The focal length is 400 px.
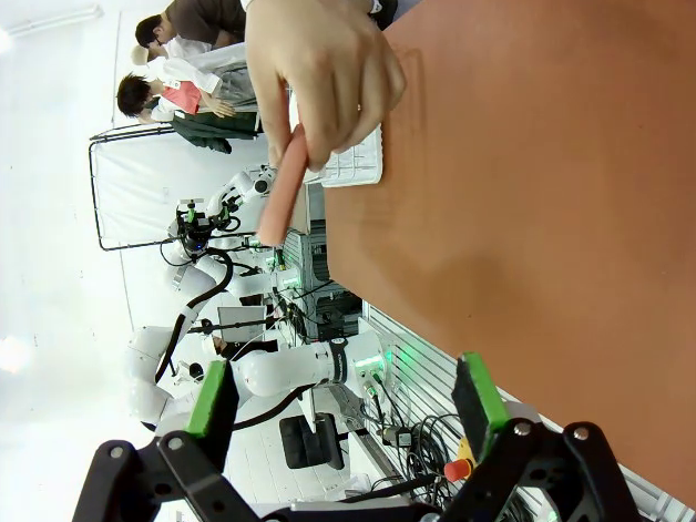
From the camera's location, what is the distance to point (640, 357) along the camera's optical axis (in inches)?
11.46

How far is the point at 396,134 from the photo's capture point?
2.507 feet

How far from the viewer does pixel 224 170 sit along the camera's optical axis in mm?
3242

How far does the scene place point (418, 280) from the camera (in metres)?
0.722

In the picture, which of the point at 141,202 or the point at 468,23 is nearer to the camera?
the point at 468,23

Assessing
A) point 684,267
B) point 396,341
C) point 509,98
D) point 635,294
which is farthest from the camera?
point 396,341

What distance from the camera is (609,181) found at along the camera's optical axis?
1.056 ft

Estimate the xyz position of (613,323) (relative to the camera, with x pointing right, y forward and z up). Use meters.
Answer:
(0.254, 0.324, -0.058)

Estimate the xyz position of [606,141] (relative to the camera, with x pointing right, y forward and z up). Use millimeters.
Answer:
(248, 318, 116)

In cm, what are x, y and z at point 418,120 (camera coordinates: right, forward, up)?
(12.4, 67.6, 24.9)

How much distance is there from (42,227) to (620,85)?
14.264 feet

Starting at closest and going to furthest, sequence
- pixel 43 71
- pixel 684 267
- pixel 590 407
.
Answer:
pixel 684 267
pixel 590 407
pixel 43 71

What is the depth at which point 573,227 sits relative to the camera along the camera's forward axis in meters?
0.373

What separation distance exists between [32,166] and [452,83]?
13.928 feet

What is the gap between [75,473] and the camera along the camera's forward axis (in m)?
2.680

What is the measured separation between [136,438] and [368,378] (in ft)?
11.372

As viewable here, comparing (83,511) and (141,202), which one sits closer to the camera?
(83,511)

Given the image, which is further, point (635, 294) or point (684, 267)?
point (635, 294)

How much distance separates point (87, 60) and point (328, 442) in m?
4.311

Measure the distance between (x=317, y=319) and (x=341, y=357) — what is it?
1.203m

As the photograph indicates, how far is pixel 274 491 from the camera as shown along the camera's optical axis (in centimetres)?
291.6

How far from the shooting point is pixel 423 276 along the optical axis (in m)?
0.703

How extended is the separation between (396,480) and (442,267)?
740mm
